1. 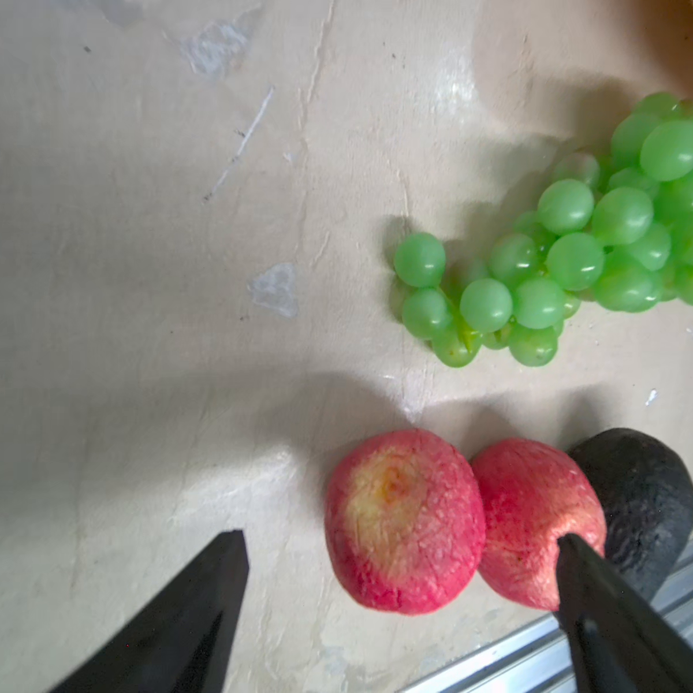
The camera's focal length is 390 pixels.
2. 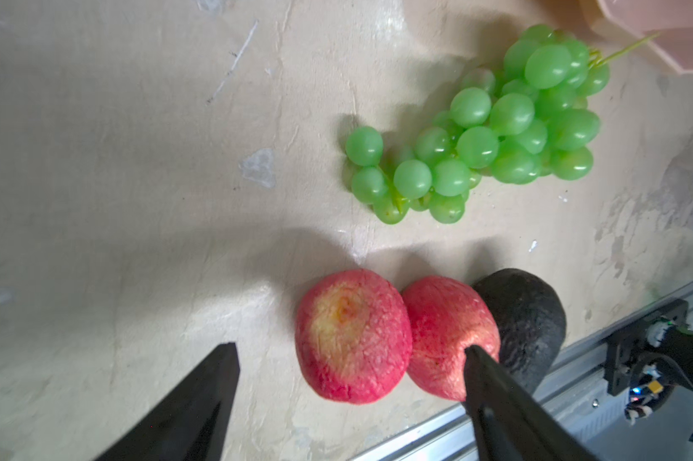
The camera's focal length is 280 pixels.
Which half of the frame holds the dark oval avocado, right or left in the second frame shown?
right
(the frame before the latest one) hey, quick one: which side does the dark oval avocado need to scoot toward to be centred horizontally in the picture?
left
